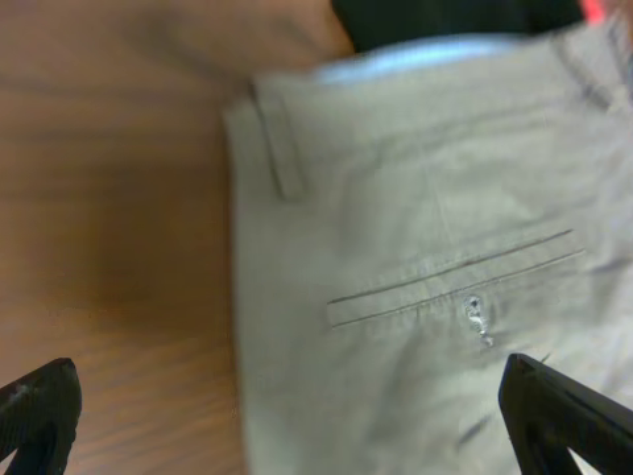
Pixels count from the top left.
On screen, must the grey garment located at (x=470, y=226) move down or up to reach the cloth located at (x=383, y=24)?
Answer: up
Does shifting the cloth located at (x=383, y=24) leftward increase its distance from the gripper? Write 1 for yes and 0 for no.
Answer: 0
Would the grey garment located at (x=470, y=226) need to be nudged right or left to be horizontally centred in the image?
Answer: left
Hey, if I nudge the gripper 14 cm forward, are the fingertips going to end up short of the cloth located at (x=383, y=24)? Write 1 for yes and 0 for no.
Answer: 1
